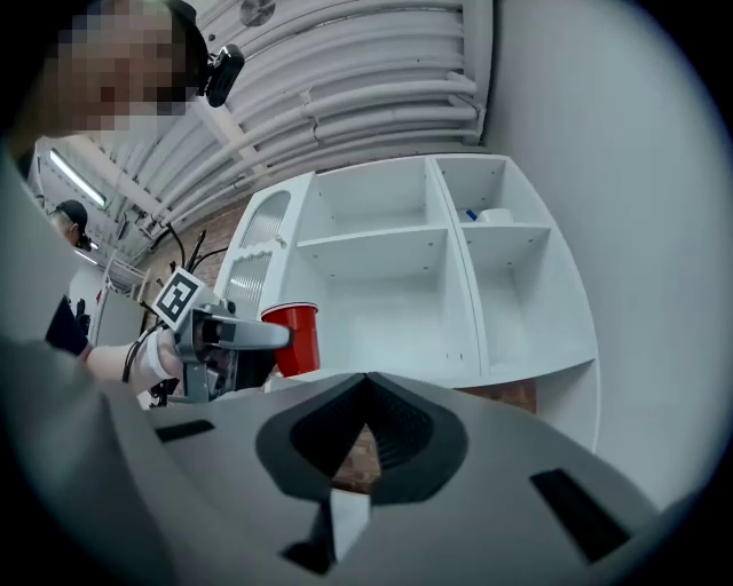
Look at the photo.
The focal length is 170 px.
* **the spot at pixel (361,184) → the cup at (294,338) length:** 60.1 cm
